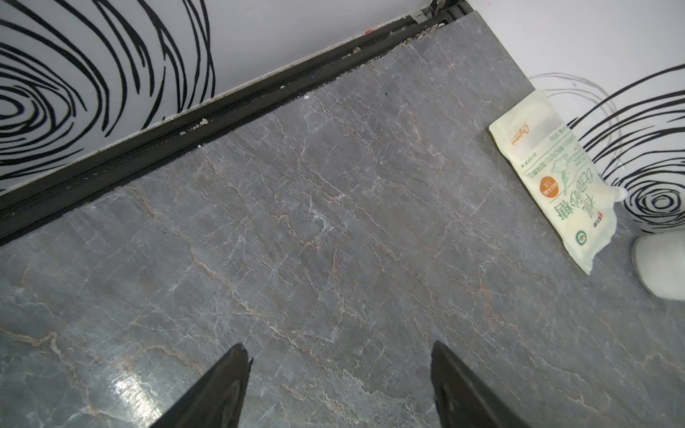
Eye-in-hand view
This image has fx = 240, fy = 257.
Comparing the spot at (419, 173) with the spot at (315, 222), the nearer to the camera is the spot at (315, 222).
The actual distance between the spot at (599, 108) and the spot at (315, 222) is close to 455 millimetres.
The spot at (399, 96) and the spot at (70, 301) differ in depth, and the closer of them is the spot at (70, 301).
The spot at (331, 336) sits 198 millimetres from the camera.
